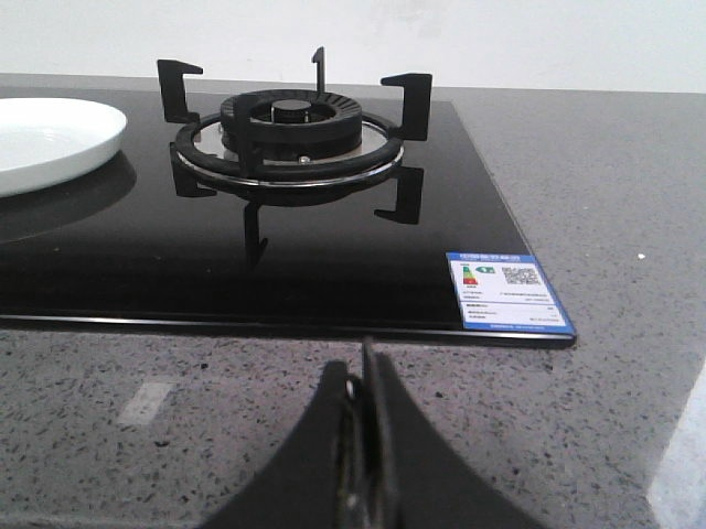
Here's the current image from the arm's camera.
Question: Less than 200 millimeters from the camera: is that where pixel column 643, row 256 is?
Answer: No

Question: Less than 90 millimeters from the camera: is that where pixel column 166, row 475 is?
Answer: No

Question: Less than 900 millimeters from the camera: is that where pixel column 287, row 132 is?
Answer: Yes

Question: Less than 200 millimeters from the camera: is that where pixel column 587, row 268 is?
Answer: No

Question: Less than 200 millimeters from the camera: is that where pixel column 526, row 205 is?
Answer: No

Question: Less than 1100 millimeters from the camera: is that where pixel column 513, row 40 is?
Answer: Yes

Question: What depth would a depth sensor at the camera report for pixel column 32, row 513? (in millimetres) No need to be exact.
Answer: 158 millimeters

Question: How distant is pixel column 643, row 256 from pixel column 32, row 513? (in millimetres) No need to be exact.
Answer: 306 millimeters

